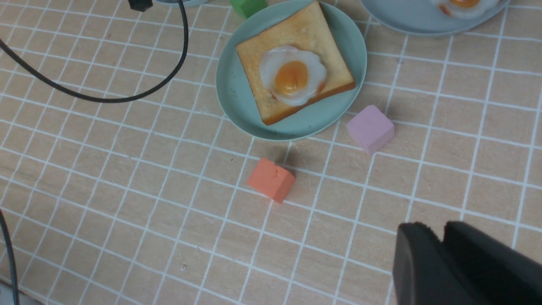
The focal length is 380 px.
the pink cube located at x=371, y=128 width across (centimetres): 4.0
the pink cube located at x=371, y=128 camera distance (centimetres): 39.8
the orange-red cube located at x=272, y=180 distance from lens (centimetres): 41.4
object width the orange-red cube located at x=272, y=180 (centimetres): 4.6
